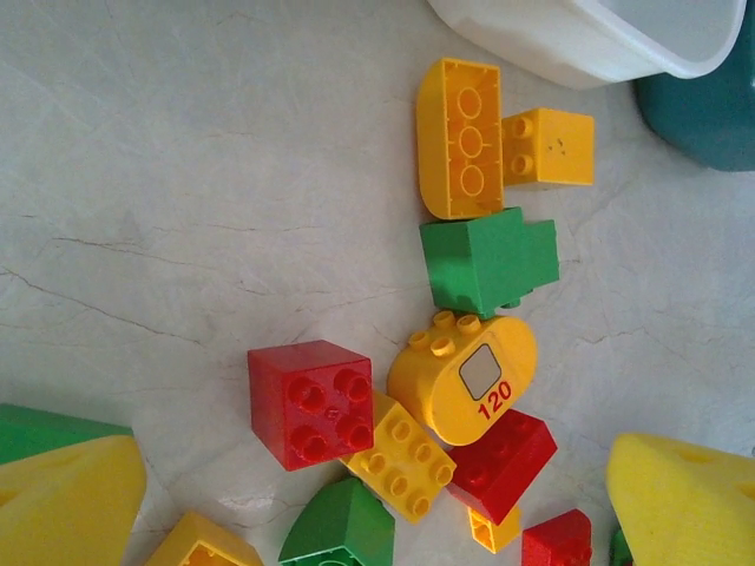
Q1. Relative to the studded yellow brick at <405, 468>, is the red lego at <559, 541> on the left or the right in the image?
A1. right

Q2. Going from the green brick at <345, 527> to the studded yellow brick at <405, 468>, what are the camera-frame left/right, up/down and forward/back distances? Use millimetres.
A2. right 23 millimeters; up 14 millimeters; forward 20 millimeters

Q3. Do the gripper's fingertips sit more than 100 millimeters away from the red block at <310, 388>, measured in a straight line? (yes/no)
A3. no

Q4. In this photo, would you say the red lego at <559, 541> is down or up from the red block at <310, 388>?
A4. down

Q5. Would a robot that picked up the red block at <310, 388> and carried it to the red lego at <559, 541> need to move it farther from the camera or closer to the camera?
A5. farther

